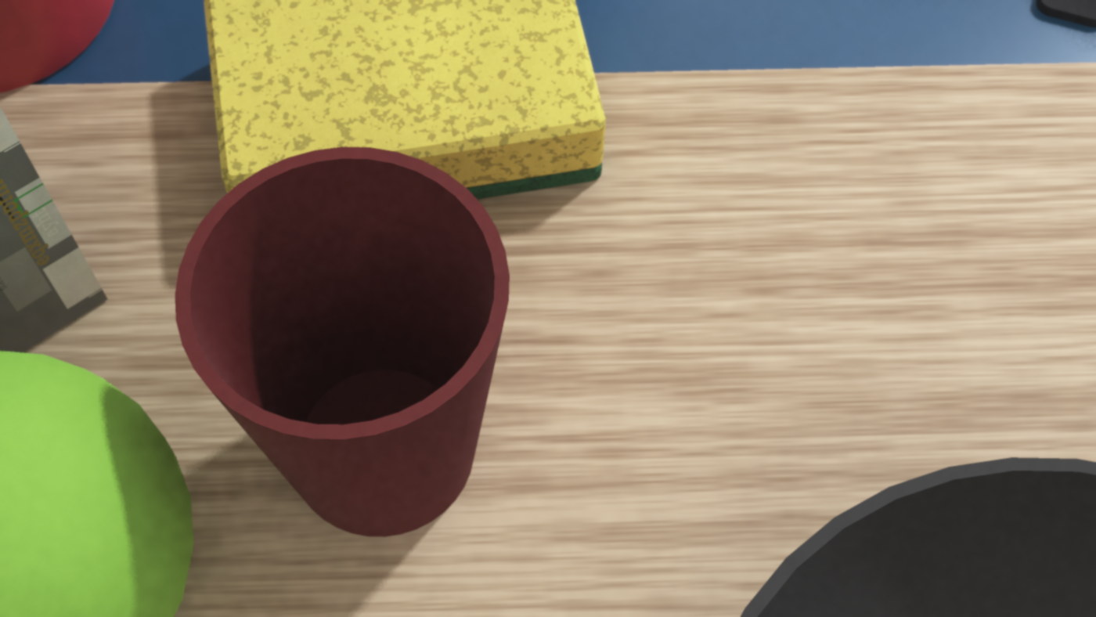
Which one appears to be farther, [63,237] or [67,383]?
[63,237]

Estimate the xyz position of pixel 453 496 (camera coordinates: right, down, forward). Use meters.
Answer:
(-0.023, 0.046, 0.346)

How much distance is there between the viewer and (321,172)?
298mm

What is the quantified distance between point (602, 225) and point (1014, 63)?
0.446 ft

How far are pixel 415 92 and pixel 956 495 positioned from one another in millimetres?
173

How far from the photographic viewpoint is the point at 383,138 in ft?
1.210

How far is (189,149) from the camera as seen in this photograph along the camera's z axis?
39.9 centimetres

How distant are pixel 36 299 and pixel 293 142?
0.076 m

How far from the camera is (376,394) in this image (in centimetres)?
36.0

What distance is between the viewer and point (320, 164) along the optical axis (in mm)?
296

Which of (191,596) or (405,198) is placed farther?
(191,596)

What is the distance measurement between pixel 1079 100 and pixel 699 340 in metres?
0.139

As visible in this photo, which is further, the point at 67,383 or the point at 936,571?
the point at 936,571

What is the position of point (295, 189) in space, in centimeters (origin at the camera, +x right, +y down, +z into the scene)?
(-5.4, -2.5, 29.9)

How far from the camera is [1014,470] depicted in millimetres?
301

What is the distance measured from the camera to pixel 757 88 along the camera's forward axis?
0.412 m

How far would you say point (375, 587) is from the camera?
341 millimetres

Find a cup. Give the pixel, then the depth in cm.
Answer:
(351,328), 34.6 cm
